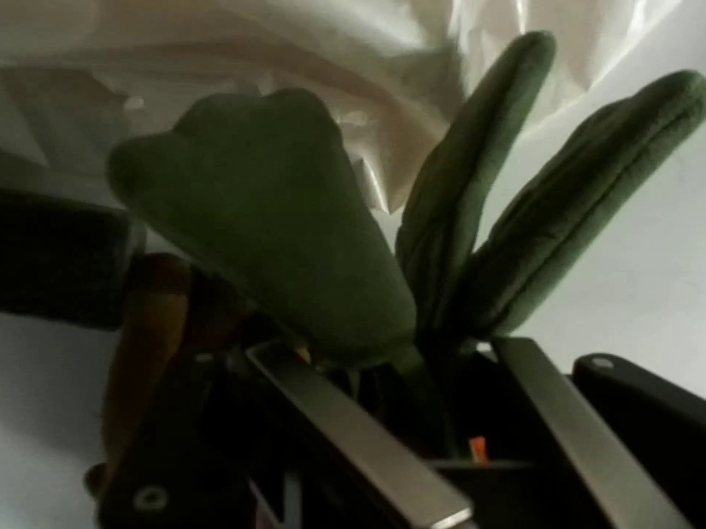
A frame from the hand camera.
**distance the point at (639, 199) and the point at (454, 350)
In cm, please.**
about 16.3 cm

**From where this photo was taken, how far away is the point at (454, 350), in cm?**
about 13.6 cm

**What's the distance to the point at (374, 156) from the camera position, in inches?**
about 9.3 in

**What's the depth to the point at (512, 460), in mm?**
about 103 mm

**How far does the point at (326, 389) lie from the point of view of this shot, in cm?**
about 11.1 cm

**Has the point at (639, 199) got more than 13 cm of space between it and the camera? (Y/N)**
Y

